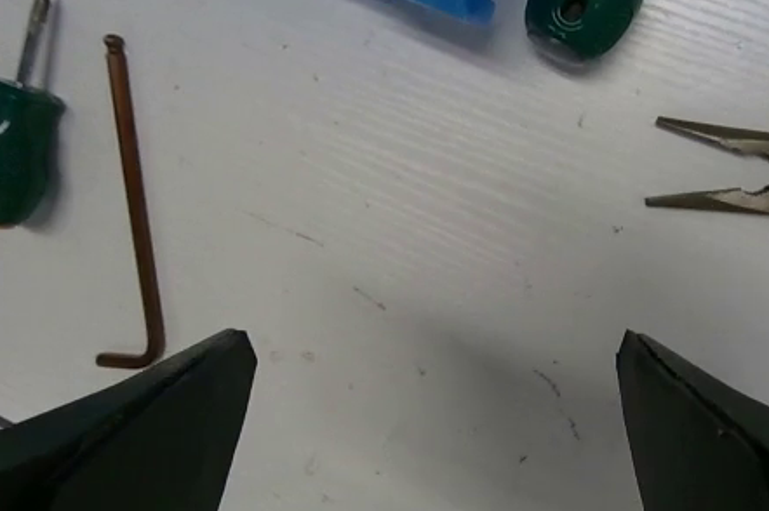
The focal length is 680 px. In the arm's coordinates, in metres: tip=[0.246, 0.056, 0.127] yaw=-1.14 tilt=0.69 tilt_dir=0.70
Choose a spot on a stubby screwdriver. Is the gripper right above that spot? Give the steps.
Stubby screwdriver: at (2, 139)
Spot straight below the gripper: (512, 246)
Gap right in the picture ≈ -0.203 m
Gap up in the picture ≈ 0.038 m
Picture right, in the arm's axes = (cos(yaw), sin(yaw)) = (cos(-1.14), sin(-1.14)) = (0.418, -0.909)
Picture up, in the arm's axes = (-sin(yaw), cos(yaw)) = (0.909, 0.418)
Move = gap right * picture right + gap up * picture up = -0.203 * (0.418, -0.909) + 0.038 * (0.909, 0.418) = (-0.050, 0.200) m
Goal = tip + move = (0.246, 0.056) + (-0.050, 0.200) = (0.196, 0.256) m
Length of the move = sqrt((-0.050)^2 + 0.200^2) = 0.206 m
Lined up (within 0.02 m)? 0.206 >= 0.02, so no
